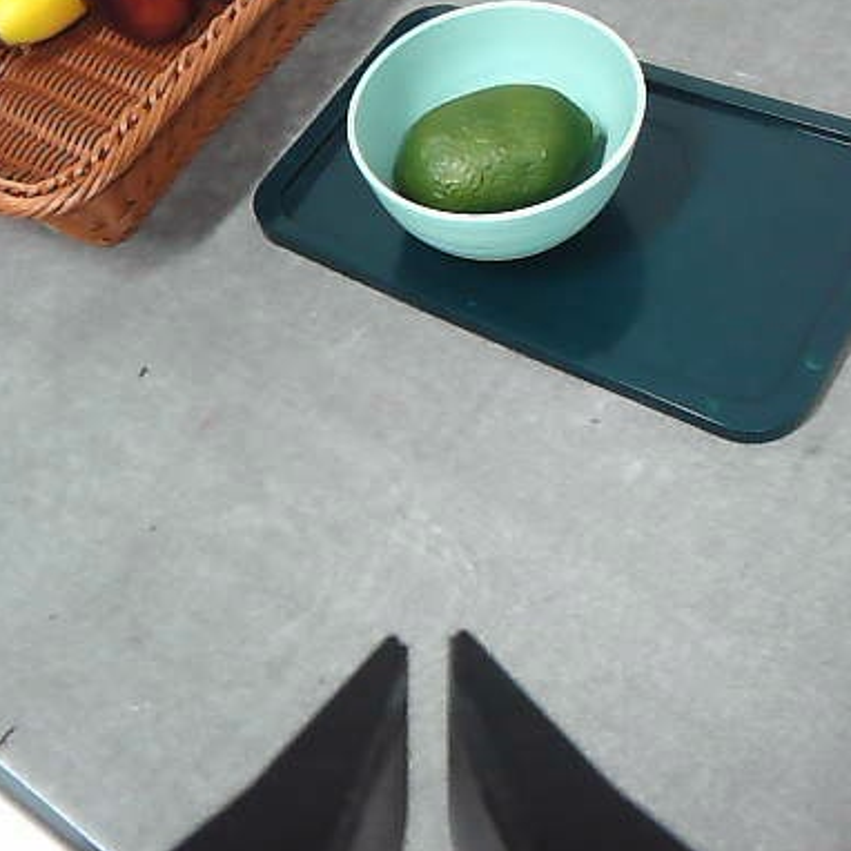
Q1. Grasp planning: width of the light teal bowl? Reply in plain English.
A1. Looks like 11.7 centimeters.

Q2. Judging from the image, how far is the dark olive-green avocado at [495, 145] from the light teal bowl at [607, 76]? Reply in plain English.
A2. ~5.7 centimeters

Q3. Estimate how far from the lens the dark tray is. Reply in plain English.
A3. Estimated at 42.0 centimeters.

